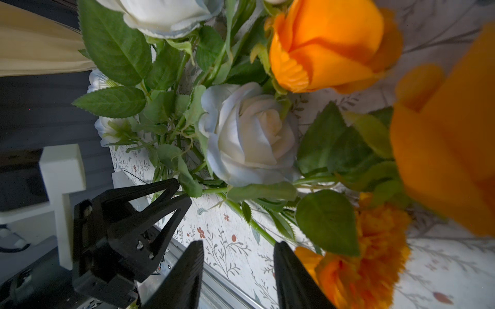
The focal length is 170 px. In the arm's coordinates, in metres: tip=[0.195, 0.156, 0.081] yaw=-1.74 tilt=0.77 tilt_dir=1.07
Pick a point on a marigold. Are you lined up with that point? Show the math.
Marigold: pixel (375, 276)
Going straight down, the gripper lands at: (300, 198)
Offset right in the image: about 0.056 m
Offset up in the image: about -0.002 m
Image right, in the arm's axes = (cos(yaw), sin(yaw)) = (cos(-1.74), sin(-1.74)) = (-0.168, -0.986)
Image up, in the arm's axes = (-sin(yaw), cos(yaw)) = (0.986, -0.168)
Move = offset right * image right + offset up * image up = 0.056 * (-0.168, -0.986) + (-0.002) * (0.986, -0.168) = (-0.011, -0.055) m
New position = tip + move = (0.195, 0.156) + (-0.011, -0.055) = (0.184, 0.101) m
Distance to move = sqrt((-0.011)^2 + (-0.055)^2) = 0.056 m
Lined up (within 0.02 m)? 0.056 >= 0.02, so no
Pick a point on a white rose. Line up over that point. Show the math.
White rose: pixel (251, 139)
Going straight down, the gripper lands at: (300, 198)
Offset right in the image: about -0.010 m
Offset up in the image: about 0.054 m
Image right, in the arm's axes = (cos(yaw), sin(yaw)) = (cos(-1.74), sin(-1.74)) = (-0.168, -0.986)
Image up, in the arm's axes = (-sin(yaw), cos(yaw)) = (0.986, -0.168)
Move = offset right * image right + offset up * image up = -0.010 * (-0.168, -0.986) + 0.054 * (0.986, -0.168) = (0.055, 0.001) m
New position = tip + move = (0.195, 0.156) + (0.055, 0.001) = (0.250, 0.157) m
Distance to move = sqrt(0.055^2 + 0.001^2) = 0.055 m
Lined up before moving (within 0.02 m)? 0.055 >= 0.02, so no
